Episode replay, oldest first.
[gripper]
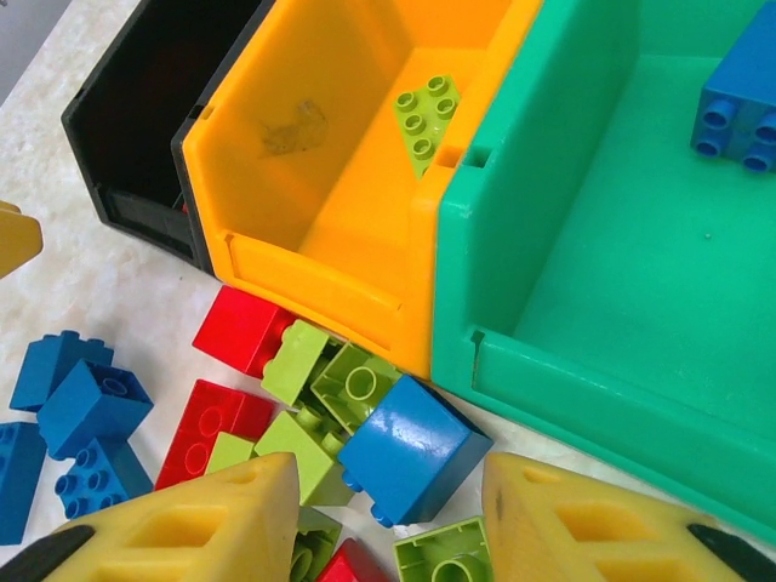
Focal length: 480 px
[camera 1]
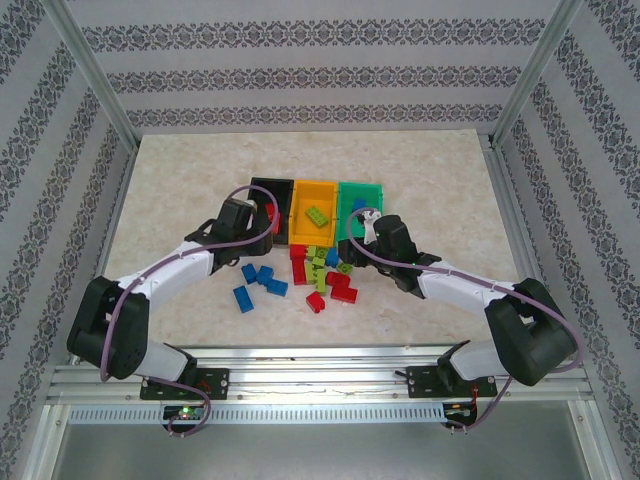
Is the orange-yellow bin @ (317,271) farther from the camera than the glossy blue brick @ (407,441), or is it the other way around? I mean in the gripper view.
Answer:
the orange-yellow bin
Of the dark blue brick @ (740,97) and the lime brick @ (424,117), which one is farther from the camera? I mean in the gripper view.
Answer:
the lime brick
